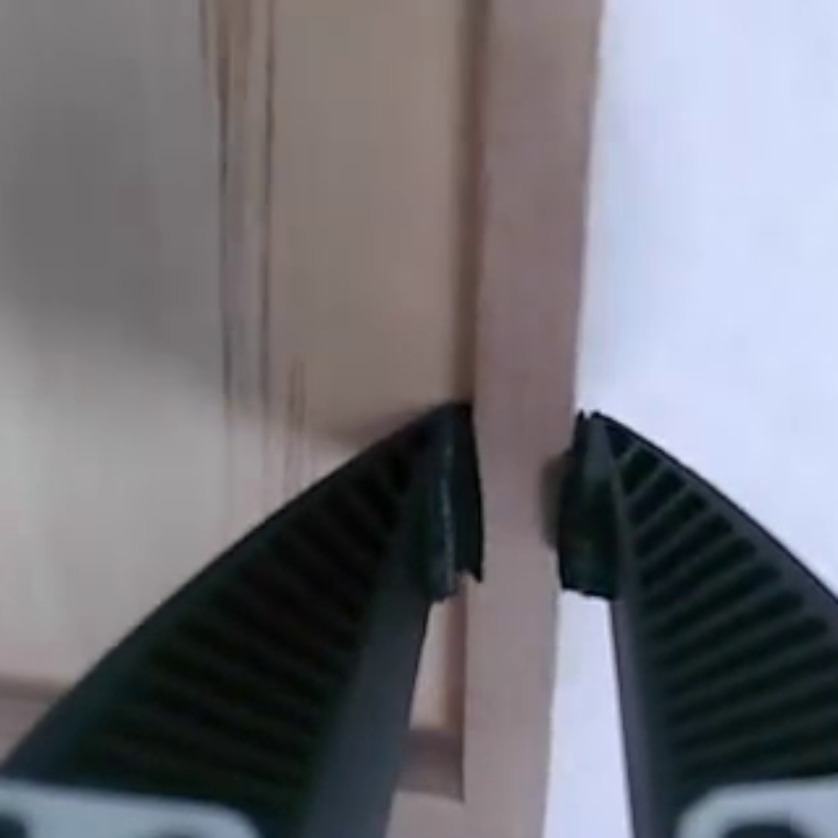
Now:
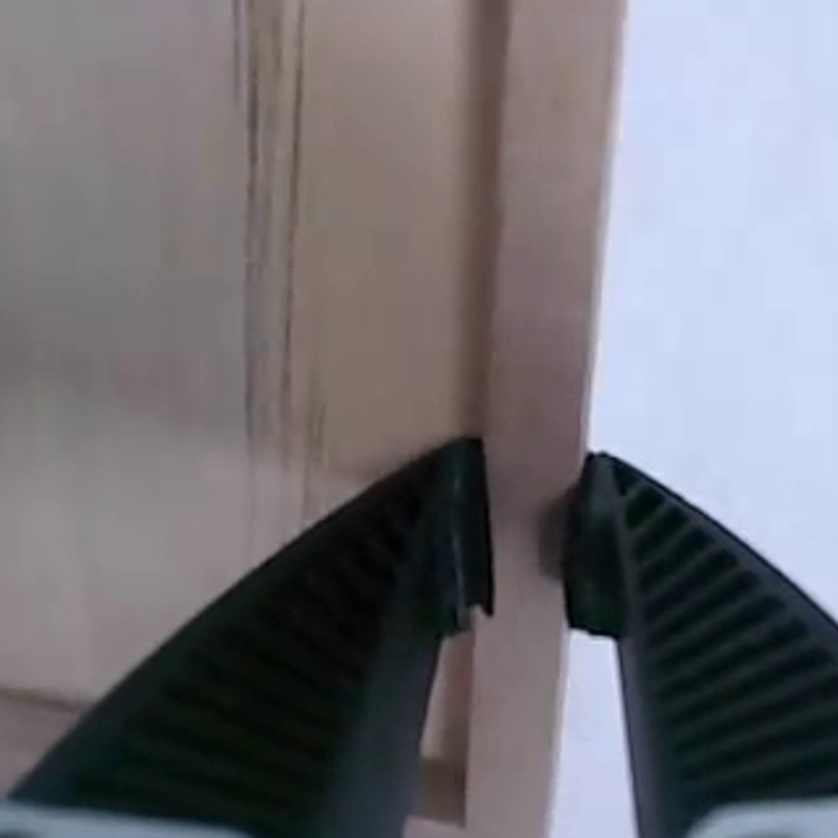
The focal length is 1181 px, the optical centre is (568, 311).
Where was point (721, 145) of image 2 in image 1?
out of view
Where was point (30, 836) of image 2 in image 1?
on the gripper
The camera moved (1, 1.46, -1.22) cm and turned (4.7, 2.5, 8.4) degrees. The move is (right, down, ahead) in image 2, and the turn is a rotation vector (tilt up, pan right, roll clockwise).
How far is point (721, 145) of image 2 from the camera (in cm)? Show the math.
Same point in image 1: out of view, so can't triangulate
Depth by eye ≈ 16.2 cm
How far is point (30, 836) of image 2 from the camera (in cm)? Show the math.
Same point in image 1: it moves with the camera, so can't triangulate
Depth by eye ≈ 7.5 cm
